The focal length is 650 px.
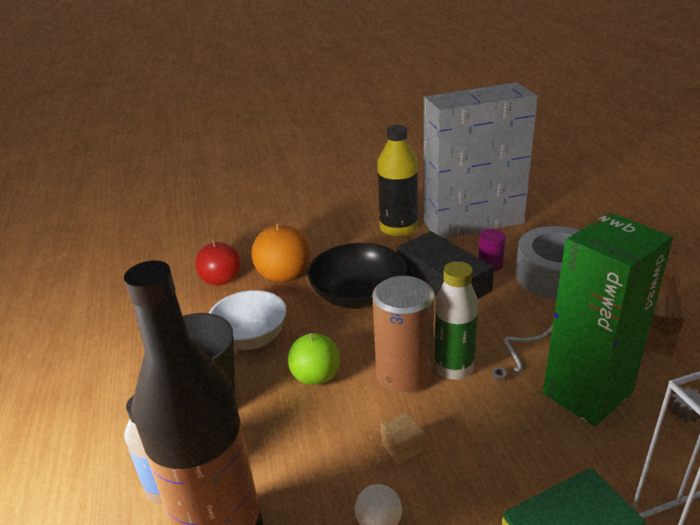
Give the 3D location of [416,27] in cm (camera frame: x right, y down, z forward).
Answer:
(20.9, -74.3, 204.3)

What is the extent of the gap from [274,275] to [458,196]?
0.299 meters

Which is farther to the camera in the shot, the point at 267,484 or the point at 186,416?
the point at 267,484

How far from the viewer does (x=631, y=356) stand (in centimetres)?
66.0

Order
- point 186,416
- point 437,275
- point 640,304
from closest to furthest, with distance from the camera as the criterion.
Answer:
point 186,416, point 640,304, point 437,275

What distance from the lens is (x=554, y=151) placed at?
48.61 inches

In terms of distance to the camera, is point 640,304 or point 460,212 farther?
point 460,212

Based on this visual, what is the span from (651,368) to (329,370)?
1.216 feet

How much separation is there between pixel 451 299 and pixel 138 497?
376 mm

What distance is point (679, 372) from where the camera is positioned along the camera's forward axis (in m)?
0.736

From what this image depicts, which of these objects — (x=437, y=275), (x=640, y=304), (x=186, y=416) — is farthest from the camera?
(x=437, y=275)

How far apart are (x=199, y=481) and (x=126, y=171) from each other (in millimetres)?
922

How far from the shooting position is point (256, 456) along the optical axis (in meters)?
0.673

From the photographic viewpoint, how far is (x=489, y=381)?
2.433 feet

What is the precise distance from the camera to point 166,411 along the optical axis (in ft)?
1.494

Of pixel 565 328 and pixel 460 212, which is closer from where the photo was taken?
pixel 565 328

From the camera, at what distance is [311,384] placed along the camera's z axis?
0.739 metres

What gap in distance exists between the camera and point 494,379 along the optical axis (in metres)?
0.740

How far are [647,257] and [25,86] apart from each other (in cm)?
173.3

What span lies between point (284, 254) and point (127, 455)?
1.074ft

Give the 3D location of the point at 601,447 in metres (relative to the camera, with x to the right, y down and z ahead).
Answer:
(0.255, 0.188, 0.656)

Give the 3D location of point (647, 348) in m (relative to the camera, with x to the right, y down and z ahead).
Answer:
(0.353, 0.102, 0.765)

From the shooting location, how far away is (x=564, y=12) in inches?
82.14
